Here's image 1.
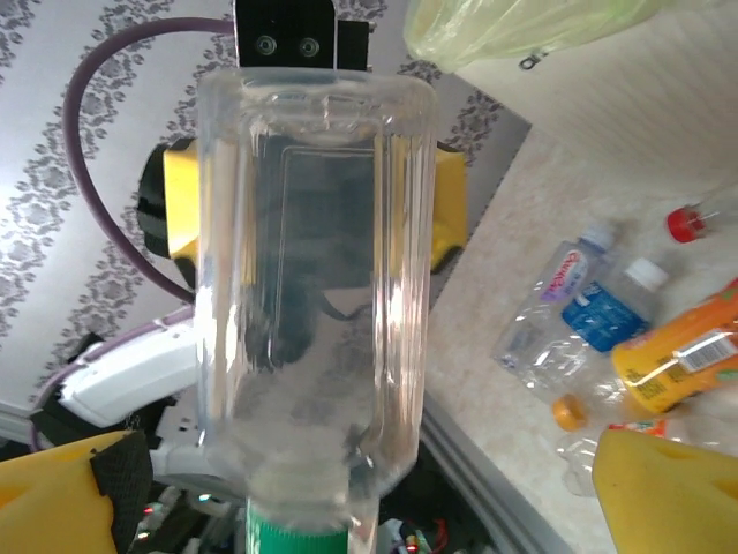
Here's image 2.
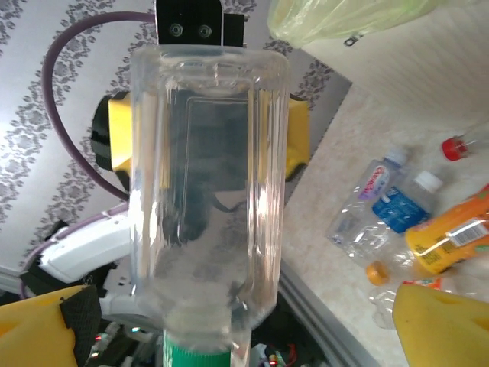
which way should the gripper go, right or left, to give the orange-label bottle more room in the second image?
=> left
